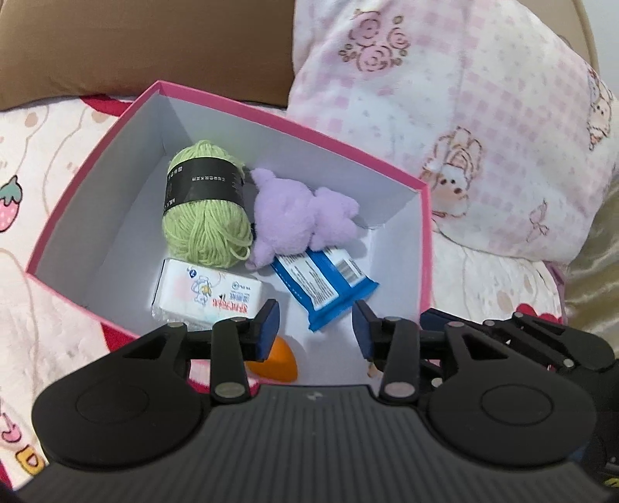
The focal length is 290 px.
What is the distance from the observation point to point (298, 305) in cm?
28.4

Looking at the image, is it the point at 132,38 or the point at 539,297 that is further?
the point at 539,297

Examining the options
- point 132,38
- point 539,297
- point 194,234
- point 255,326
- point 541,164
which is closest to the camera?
point 255,326

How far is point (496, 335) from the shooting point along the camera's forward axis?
14.8 cm

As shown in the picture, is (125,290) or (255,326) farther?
(125,290)

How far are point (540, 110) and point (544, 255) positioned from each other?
0.28 m

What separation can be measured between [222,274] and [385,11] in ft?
0.97

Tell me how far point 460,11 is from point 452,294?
14.09 inches

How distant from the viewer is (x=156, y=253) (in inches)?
10.11

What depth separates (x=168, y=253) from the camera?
0.26 metres

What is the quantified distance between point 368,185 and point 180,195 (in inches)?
7.10

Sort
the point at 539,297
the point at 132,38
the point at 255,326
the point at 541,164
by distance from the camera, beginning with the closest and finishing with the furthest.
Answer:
the point at 255,326 → the point at 132,38 → the point at 541,164 → the point at 539,297

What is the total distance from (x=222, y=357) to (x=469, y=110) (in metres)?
0.36

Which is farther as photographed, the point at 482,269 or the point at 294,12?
the point at 482,269

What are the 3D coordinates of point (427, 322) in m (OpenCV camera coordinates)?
(0.084, 0.061, 0.193)

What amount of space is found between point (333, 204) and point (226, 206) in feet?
0.34

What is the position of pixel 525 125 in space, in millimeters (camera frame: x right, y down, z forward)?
(292, -154, 291)

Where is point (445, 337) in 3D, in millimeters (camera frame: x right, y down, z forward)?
(46, 34, 87)

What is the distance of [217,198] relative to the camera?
0.747 feet

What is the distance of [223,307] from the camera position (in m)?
0.21

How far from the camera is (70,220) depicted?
0.16 m

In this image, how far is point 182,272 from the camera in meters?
0.21

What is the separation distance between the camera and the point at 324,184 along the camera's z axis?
0.973 feet
